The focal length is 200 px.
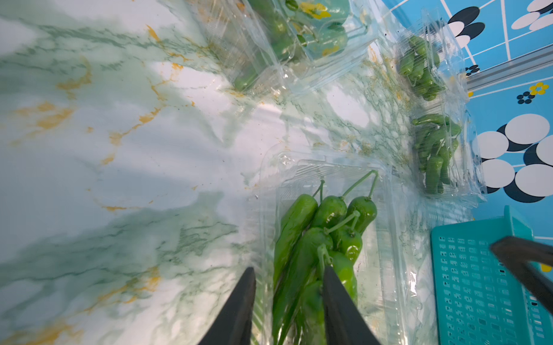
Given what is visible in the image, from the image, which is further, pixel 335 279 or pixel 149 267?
pixel 149 267

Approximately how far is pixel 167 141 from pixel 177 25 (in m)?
0.080

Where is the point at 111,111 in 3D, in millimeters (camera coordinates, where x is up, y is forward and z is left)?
(33, 117, 93)

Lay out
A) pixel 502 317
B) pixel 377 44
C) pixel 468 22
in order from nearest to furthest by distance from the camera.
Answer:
pixel 502 317 → pixel 377 44 → pixel 468 22

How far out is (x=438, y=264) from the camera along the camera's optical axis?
1.081ft

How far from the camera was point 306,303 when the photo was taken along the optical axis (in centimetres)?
12.8

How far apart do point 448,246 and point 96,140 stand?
0.451 metres

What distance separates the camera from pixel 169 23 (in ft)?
0.458

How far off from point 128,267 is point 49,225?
0.039 meters

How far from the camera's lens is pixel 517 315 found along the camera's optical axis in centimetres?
24.2

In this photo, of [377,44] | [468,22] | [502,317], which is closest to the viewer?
[502,317]

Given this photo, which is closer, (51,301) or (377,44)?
(51,301)

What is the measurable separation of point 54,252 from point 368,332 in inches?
5.38

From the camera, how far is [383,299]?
248 mm

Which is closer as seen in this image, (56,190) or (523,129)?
(56,190)

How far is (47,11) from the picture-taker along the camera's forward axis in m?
0.106

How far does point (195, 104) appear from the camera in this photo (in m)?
0.144

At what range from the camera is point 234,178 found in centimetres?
15.5

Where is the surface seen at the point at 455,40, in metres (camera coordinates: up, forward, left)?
(0.300, 0.456, -0.434)

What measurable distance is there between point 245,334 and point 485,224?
14.70 inches

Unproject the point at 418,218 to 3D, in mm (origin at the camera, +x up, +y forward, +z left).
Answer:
(-72, 335, -242)

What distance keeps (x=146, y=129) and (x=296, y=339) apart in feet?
0.542

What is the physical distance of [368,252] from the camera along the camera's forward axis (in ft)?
0.793
